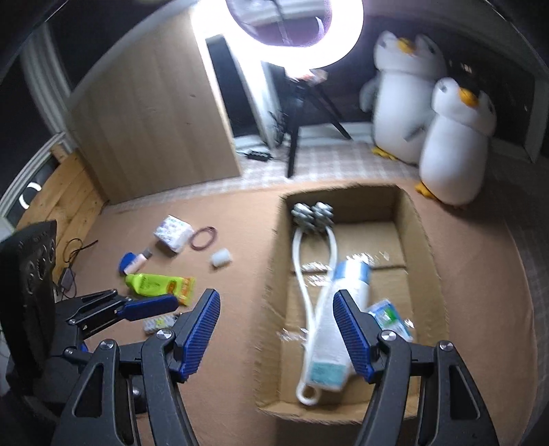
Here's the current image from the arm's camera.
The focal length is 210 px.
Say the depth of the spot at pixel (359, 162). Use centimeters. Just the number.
39.5
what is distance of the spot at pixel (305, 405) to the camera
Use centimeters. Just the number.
17.0
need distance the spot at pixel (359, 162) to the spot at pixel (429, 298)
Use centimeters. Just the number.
31.2
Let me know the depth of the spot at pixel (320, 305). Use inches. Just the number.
8.5
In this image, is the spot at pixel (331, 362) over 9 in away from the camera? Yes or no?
No.
